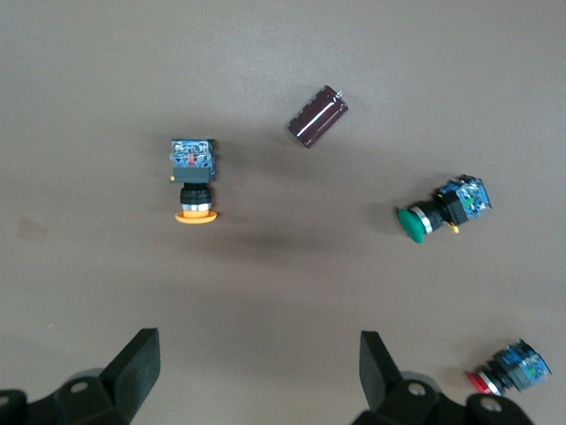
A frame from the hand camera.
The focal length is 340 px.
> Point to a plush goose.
There isn't a plush goose in this view.
> which one is more distant the spot at [241, 101] or the red-capped switch
Tell me briefly.
the red-capped switch
> Camera-to-spot at [480, 193] range (centimeters)? Tell me briefly.
About 31.9 cm.
> What distance is the green-capped switch from the camera at (centimeters)? Answer in a sentence.
The depth is 32.9 cm.
> Give me the depth of the spot at [371, 176]. In centimeters, please. Tell me briefly.
Depth: 34.1 cm.
> How much is the distance from the button at [193, 181] to the spot at [269, 312] (centimeters)? Tell me briefly.
Around 17.2 cm, point to point.
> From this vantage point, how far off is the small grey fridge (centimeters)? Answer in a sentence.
No small grey fridge in view, so I can't say.
